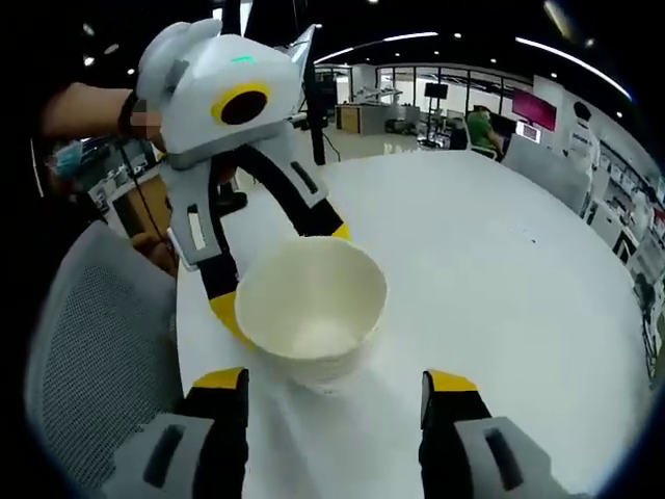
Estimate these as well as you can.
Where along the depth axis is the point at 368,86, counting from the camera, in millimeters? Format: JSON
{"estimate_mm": 4133}
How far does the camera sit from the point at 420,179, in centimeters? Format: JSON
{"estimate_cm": 49.3}
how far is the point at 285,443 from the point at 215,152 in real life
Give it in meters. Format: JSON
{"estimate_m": 0.214}
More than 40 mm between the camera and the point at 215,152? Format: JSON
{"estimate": true}
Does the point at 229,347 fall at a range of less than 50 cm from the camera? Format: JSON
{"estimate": true}
